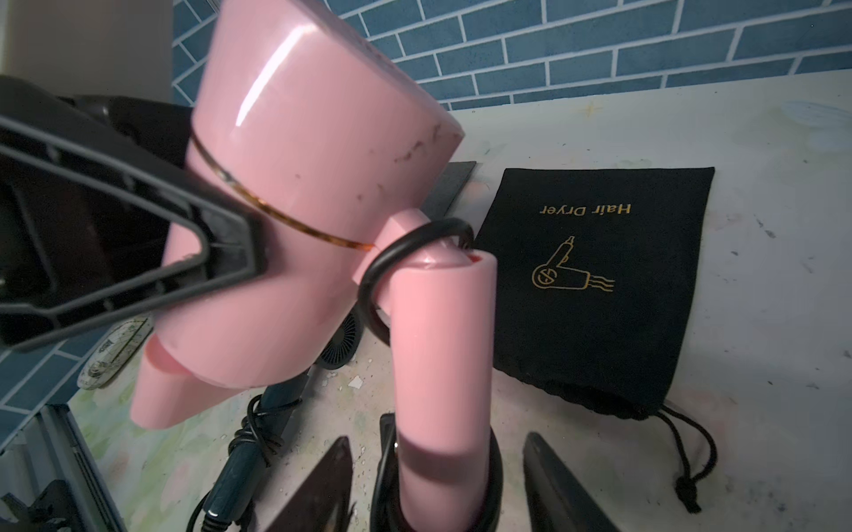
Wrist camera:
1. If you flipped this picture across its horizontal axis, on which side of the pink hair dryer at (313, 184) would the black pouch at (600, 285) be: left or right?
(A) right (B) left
(A) right
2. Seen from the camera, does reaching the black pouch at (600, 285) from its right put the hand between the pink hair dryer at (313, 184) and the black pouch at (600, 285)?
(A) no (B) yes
(A) no
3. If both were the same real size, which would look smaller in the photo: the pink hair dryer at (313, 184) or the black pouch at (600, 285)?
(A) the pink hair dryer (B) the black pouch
(B) the black pouch
